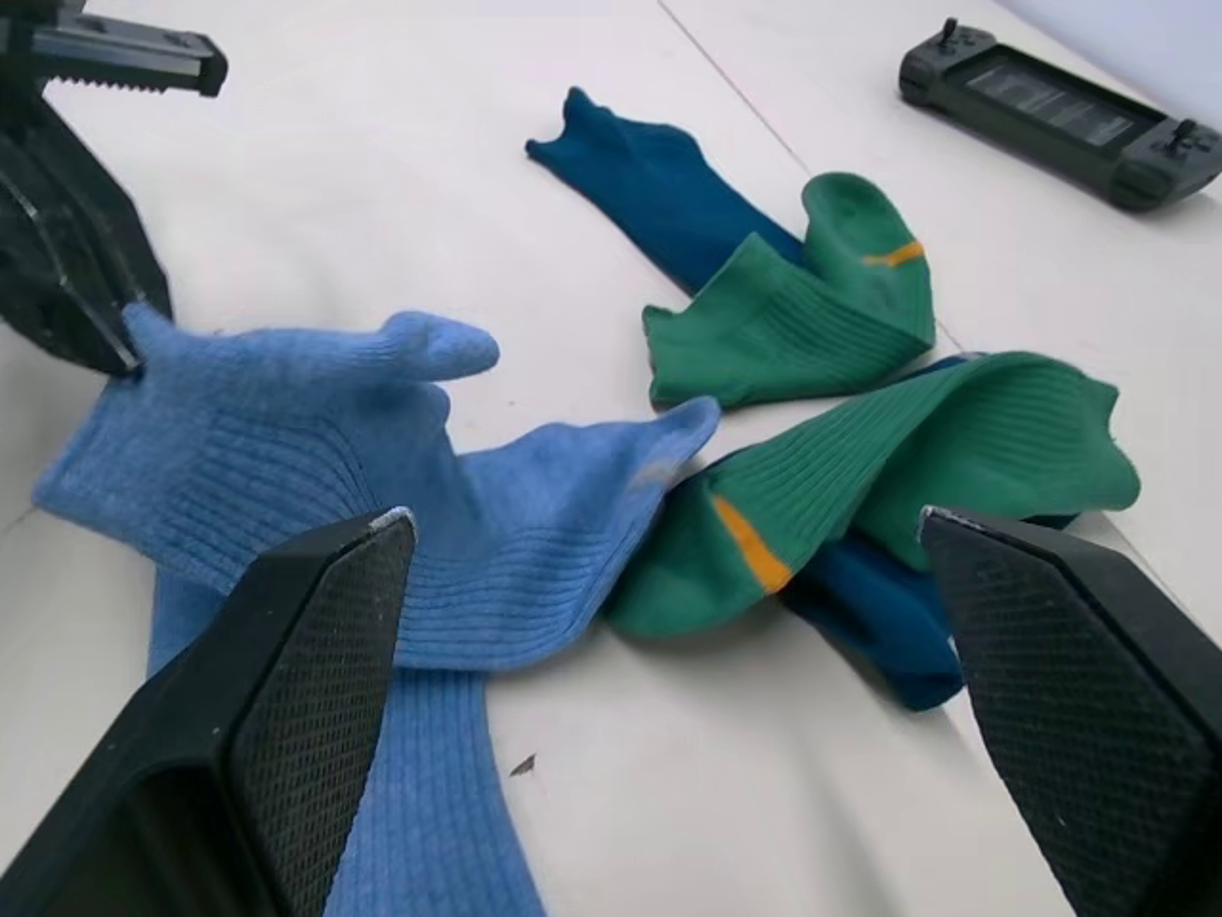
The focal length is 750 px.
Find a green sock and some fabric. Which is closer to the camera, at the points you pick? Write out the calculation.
Green sock: pixel (999, 434), depth ~ 23.9 cm
Fabric: pixel (249, 440), depth ~ 14.6 cm
Depths: 14.6 < 23.9
Answer: fabric
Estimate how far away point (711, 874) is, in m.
0.17
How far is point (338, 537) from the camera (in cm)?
8.3
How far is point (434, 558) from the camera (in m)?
0.20
